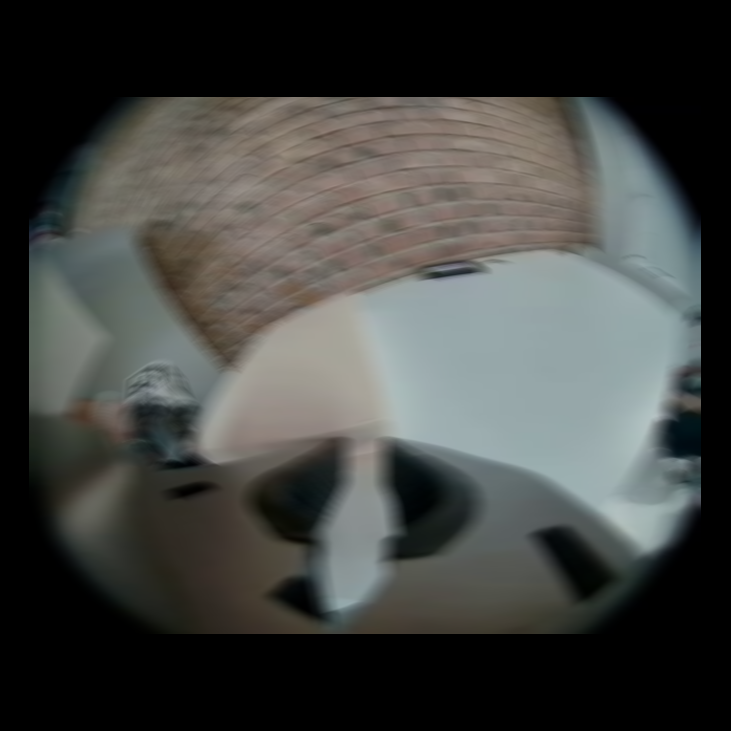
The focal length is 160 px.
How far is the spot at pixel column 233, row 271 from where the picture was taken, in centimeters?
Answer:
40.0 cm
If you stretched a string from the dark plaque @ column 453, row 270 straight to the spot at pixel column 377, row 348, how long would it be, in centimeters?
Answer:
34.0 cm
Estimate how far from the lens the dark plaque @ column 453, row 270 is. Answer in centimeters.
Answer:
37.5 cm
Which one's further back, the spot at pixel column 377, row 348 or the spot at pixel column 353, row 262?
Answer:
the spot at pixel column 353, row 262
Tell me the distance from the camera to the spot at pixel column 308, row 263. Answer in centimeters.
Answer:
43.4 cm
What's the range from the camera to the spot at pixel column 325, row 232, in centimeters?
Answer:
38.1 cm
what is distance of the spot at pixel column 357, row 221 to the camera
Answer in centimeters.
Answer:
36.9 cm
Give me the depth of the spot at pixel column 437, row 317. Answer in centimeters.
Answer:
28.0 cm
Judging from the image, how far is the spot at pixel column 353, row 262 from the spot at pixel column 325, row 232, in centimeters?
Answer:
12.4 cm
